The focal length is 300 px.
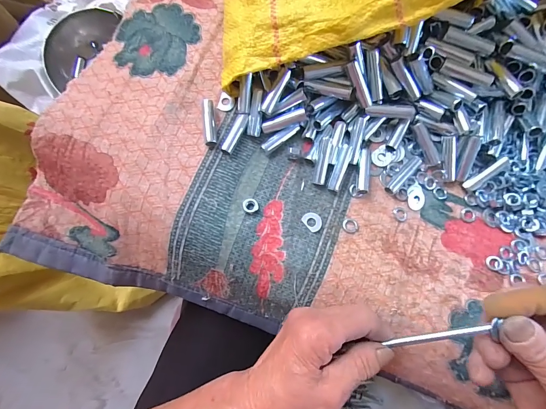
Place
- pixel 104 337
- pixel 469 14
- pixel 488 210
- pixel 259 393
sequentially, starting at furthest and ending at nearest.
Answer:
pixel 104 337 > pixel 488 210 > pixel 469 14 > pixel 259 393

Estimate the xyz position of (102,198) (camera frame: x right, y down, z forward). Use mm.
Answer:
(-153, -6, 273)

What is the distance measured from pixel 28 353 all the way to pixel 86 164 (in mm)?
629

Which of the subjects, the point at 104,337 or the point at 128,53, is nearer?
the point at 128,53

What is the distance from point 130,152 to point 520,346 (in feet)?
1.056

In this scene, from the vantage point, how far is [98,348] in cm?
69.2

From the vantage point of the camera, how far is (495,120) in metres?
0.272

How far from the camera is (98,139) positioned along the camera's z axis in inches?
10.91

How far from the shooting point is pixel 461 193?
0.959 ft

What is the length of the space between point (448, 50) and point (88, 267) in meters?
0.385

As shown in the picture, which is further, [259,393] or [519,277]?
[519,277]

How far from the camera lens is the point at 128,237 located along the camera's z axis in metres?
0.283

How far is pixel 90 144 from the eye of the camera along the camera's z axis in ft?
0.908

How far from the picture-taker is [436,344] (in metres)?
0.259

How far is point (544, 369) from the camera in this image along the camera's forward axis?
182 millimetres

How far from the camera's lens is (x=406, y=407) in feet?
2.004

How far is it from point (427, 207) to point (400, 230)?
0.037m

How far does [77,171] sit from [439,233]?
1.102 feet

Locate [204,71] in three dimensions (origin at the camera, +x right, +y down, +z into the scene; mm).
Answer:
(-67, -129, 295)

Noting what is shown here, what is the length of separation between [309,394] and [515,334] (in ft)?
0.437

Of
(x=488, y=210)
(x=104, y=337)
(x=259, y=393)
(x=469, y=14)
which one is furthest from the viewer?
(x=104, y=337)

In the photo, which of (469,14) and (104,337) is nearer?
(469,14)

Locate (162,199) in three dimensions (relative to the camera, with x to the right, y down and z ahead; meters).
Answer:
(-0.097, -0.004, 0.268)
